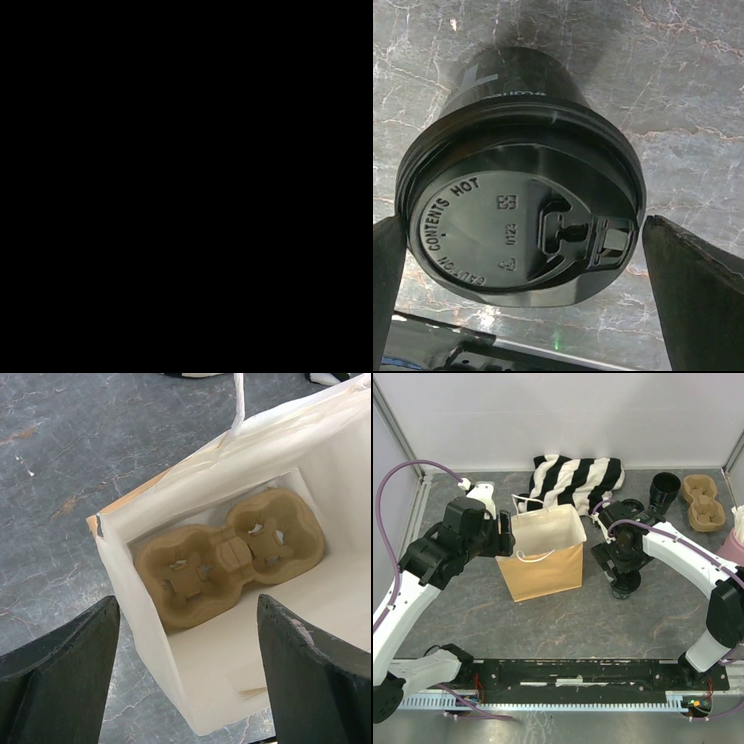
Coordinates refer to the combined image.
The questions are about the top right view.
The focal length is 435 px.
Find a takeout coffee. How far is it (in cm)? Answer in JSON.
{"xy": [521, 210], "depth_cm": 13.1}
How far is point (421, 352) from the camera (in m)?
0.367
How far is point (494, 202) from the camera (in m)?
0.129
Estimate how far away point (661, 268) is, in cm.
13.1
